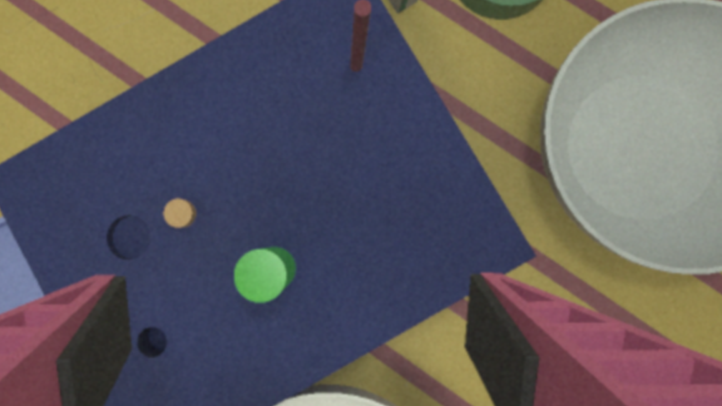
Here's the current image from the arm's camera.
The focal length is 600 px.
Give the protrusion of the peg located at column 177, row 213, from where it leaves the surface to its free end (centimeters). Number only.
0.7

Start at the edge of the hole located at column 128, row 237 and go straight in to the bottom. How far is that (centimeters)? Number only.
0.6

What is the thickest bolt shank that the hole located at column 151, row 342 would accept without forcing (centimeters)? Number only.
1.1

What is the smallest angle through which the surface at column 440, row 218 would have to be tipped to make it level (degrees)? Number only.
0

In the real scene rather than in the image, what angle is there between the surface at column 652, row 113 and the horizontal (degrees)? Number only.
0

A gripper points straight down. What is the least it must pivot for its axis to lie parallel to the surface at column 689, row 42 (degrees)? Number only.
35

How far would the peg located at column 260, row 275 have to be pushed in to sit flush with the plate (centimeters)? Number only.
4.1

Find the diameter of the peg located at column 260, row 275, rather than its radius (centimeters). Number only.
1.6

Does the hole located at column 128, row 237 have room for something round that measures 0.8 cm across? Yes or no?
yes

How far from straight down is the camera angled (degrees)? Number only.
4

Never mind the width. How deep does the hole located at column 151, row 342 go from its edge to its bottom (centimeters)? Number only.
1.4

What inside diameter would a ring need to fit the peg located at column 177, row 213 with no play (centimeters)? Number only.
1.0

